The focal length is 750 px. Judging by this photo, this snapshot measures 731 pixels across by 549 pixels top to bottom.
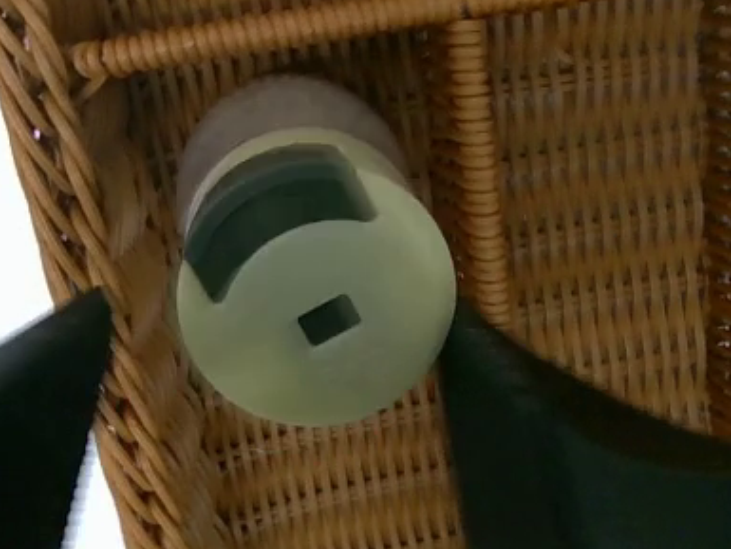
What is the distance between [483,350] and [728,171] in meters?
0.155

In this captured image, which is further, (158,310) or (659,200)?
(659,200)

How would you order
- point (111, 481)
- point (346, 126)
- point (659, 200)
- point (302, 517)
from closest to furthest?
point (346, 126), point (111, 481), point (659, 200), point (302, 517)

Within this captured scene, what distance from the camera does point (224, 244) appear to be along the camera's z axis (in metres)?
0.119

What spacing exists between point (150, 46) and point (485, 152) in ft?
0.262

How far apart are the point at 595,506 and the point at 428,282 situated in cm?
6.1

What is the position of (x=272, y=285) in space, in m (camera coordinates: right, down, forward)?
(-0.015, 0.002, 0.121)

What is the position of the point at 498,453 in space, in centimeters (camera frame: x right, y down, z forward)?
(1.7, 2.3, 10.0)

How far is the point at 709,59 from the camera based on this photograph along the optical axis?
0.225 metres

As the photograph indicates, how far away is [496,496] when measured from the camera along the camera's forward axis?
102 mm

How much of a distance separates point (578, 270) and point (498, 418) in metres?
0.158

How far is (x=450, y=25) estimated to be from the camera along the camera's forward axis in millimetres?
166

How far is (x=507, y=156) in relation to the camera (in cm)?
23.3

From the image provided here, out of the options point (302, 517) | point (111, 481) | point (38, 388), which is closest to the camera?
point (38, 388)

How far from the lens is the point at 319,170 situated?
0.396ft

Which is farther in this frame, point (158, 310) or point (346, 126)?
point (158, 310)

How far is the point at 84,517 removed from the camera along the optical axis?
26.6 cm

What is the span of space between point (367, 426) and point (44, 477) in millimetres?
161

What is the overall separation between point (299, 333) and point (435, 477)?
160 mm

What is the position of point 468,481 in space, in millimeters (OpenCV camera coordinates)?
(15, 32, 119)

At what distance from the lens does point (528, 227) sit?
0.786 ft

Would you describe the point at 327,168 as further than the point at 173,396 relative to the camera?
No

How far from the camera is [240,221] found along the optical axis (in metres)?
0.119
